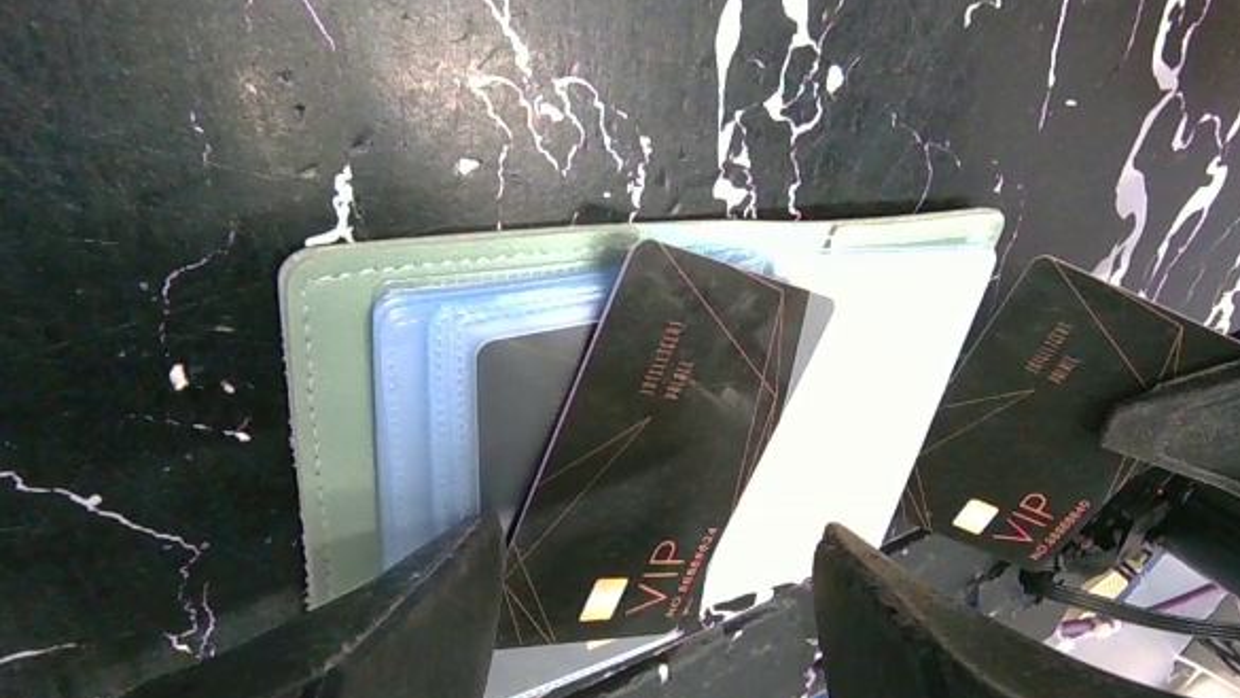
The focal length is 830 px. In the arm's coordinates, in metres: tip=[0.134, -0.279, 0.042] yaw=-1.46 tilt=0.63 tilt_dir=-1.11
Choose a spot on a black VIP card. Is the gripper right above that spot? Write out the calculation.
Black VIP card: at (1014, 467)
Spot straight below the gripper: (610, 490)
Gap right in the picture ≈ 0.112 m
Gap up in the picture ≈ -0.037 m, after correcting for the viewing angle (in raw pixels, the point is above the landing spot)
Picture right, in the arm's axes = (cos(yaw), sin(yaw)) = (cos(-1.46), sin(-1.46)) = (0.111, -0.994)
Picture up, in the arm's axes = (-sin(yaw), cos(yaw)) = (0.994, 0.111)
Move = gap right × picture right + gap up × picture up = 0.112 × (0.111, -0.994) + (-0.037) × (0.994, 0.111) = (-0.024, -0.115) m
Goal = tip + move = (0.134, -0.279) + (-0.024, -0.115) = (0.110, -0.394) m
Length of the move = √((-0.024)² + (-0.115)²) = 0.117 m
Lined up (within 0.02 m)? 0.117 ≥ 0.02, so no
